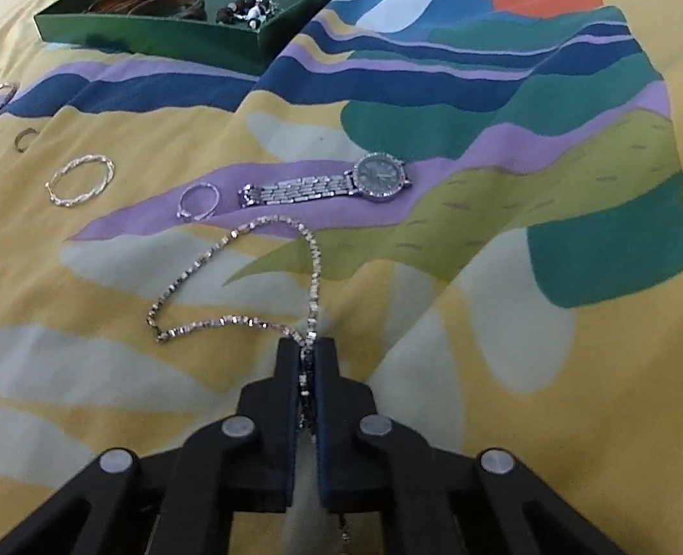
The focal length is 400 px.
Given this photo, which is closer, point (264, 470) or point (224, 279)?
point (264, 470)

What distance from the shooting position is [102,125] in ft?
0.634

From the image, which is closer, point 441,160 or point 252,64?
point 441,160

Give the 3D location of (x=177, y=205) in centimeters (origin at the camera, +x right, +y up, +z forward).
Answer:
(-7.1, 3.0, 15.8)

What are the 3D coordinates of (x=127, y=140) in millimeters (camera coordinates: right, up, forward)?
(-117, 74, 185)

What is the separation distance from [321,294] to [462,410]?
59 mm

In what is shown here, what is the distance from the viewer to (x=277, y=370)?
4.08 inches

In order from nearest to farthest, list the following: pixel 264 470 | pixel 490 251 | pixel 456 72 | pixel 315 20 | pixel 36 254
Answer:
pixel 264 470, pixel 490 251, pixel 36 254, pixel 456 72, pixel 315 20

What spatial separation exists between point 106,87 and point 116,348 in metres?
0.198

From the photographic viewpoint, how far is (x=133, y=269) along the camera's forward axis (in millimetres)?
136

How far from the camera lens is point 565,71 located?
0.163 m

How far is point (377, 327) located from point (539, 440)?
0.060 meters

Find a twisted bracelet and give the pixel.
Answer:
(80, 180)

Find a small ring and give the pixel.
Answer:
(196,200)

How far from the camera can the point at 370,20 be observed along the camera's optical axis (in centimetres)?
24.0

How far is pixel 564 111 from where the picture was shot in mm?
151

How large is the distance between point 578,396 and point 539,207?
6.3 cm

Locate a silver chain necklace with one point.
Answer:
(241, 261)

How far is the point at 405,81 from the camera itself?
19.7 cm

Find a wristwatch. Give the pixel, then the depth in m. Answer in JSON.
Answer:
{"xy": [331, 187], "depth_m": 0.168}

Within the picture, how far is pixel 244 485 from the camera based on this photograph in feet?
0.218
